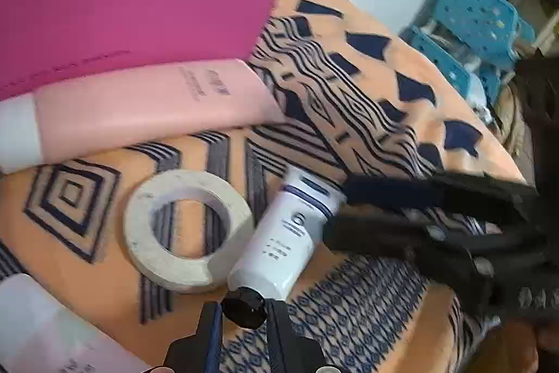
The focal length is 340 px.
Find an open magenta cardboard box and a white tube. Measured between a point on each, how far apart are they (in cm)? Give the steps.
Open magenta cardboard box: pixel (53, 22), depth: about 11.5 cm
White tube: pixel (287, 240), depth: about 14.4 cm
Offset in the image plane: about 14.5 cm
Depth offset = 14.4 - 11.5 = 2.9 cm
Distance = sqrt(offset in the image plane^2 + depth offset^2) = sqrt(14.5^2 + 2.9^2) = 14.8 cm
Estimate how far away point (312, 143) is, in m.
0.20
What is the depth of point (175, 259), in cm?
13.8
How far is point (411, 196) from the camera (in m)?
0.16
